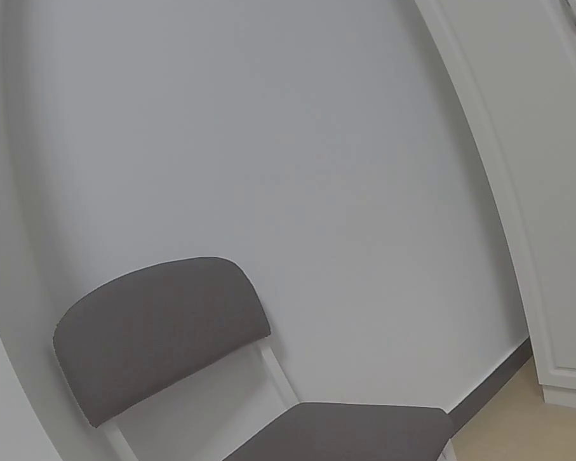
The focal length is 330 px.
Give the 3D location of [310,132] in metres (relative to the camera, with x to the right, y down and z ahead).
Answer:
(0.054, -0.260, 0.884)

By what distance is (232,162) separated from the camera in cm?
78.8

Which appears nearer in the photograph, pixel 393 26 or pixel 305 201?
pixel 305 201

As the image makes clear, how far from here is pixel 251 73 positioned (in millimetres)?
859

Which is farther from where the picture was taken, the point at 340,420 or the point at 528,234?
the point at 528,234

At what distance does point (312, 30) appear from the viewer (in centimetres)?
96.8

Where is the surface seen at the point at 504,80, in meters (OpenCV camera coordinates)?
(0.511, -0.410, 0.705)

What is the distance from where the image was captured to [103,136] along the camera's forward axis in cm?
70.0

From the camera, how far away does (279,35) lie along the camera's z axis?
92.0 cm

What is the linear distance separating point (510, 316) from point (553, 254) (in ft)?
1.660

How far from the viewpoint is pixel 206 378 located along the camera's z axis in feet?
2.104

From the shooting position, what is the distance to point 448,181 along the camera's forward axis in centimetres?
104.7

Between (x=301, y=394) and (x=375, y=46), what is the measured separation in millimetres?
1097

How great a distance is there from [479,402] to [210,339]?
3.111ft

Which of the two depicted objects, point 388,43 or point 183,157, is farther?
point 388,43

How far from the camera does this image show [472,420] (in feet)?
2.833

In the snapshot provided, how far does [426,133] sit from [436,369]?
784mm

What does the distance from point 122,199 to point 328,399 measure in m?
0.651

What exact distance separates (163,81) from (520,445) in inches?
52.88

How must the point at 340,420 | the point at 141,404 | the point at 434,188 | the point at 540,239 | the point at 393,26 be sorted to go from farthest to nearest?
the point at 393,26 > the point at 434,188 > the point at 540,239 > the point at 141,404 > the point at 340,420

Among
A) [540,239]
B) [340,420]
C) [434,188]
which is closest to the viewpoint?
[340,420]

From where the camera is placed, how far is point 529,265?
2.448 feet

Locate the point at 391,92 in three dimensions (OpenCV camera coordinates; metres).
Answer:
(0.313, -0.462, 1.033)
